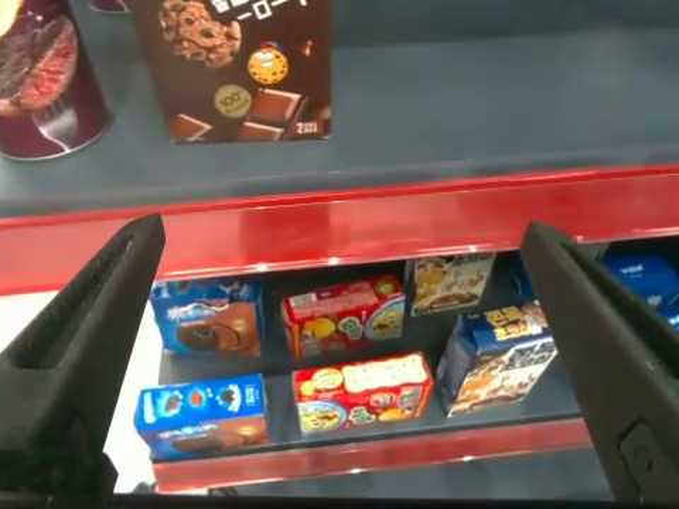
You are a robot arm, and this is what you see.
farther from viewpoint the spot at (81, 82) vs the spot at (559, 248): the spot at (81, 82)
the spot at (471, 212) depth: 250 millimeters
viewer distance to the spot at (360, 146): 254 millimeters
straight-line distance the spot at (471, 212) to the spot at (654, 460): 180 millimeters
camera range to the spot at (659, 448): 78 millimeters
